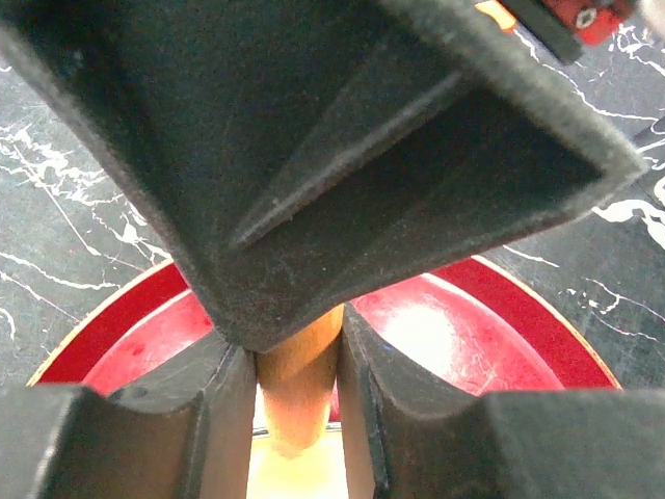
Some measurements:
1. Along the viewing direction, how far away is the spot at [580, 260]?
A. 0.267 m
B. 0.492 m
A
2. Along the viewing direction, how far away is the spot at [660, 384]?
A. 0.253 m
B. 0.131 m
A
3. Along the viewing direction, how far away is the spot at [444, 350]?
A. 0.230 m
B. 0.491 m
A
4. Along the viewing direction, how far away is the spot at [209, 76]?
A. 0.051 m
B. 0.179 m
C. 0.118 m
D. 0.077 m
A
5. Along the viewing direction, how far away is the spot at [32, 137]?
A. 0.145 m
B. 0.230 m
B
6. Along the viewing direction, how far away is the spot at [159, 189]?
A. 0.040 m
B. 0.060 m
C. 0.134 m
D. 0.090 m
B
